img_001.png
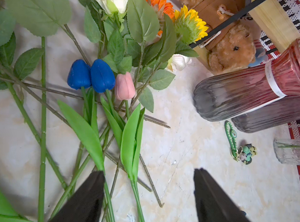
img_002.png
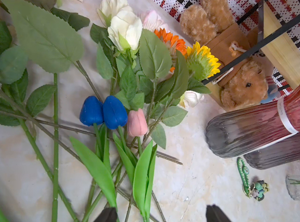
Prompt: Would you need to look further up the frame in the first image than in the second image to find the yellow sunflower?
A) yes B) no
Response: A)

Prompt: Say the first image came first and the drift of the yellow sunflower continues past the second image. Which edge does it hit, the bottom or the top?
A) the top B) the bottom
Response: B)

